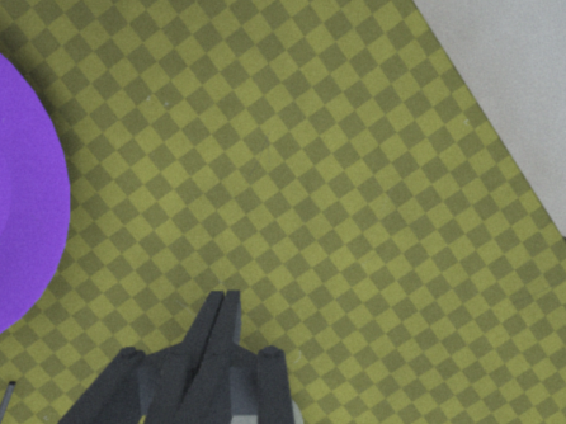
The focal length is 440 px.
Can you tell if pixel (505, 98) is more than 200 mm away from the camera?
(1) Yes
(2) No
1
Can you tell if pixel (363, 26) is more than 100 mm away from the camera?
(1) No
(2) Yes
2
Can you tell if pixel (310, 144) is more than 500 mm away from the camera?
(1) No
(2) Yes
1
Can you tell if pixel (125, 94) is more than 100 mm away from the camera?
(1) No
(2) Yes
2
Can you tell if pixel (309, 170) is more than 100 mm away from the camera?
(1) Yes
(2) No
1
